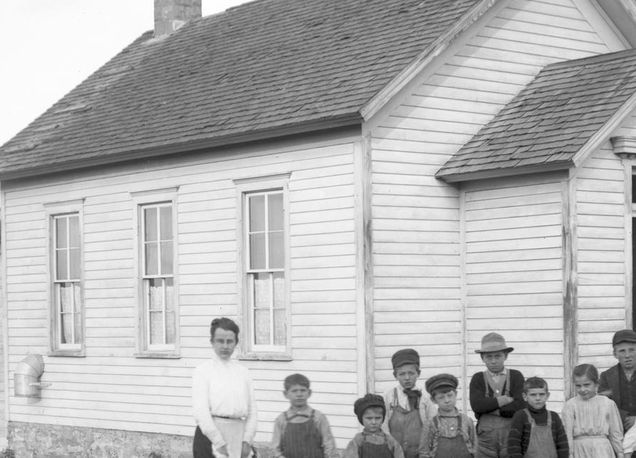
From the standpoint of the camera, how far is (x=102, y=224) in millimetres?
13967

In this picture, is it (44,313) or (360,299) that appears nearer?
(360,299)

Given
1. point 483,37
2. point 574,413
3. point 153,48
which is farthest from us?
point 153,48

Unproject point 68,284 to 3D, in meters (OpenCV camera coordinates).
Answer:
(-2.72, 0.61, 14.33)

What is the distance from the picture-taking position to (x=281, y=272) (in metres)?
12.6

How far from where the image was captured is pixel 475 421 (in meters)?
10.9

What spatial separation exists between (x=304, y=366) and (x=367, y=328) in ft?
2.78

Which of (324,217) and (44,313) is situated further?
(44,313)

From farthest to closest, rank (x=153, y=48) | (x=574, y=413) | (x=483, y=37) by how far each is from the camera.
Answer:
1. (x=153, y=48)
2. (x=483, y=37)
3. (x=574, y=413)

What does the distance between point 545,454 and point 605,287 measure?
2.27 metres

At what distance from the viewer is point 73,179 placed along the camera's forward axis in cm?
1419

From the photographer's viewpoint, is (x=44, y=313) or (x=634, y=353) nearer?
(x=634, y=353)

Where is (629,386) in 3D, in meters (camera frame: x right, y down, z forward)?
(2.68, 1.35, 11.37)

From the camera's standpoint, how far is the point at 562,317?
1203 cm

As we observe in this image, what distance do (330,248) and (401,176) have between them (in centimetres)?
96

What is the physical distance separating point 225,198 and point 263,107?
37.9 inches

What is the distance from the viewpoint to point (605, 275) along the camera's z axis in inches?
485

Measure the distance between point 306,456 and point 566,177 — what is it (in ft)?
11.8

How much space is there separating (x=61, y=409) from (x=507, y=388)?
560 cm

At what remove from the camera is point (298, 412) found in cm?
1063

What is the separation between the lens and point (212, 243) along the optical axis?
42.7 feet

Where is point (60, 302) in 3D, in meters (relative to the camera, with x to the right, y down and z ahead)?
(-2.83, 0.81, 14.46)

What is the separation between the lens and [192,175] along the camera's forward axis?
1319 centimetres
